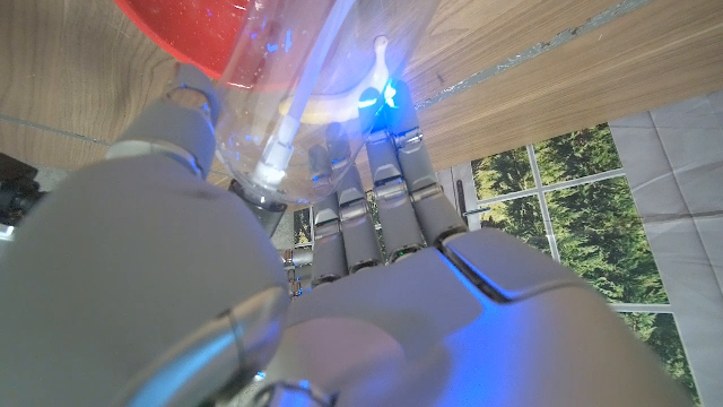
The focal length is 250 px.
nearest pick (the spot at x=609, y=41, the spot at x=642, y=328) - the spot at x=609, y=41
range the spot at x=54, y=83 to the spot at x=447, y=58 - 0.508 m
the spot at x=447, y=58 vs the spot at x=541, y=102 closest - the spot at x=447, y=58
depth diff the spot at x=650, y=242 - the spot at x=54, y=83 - 0.054 m
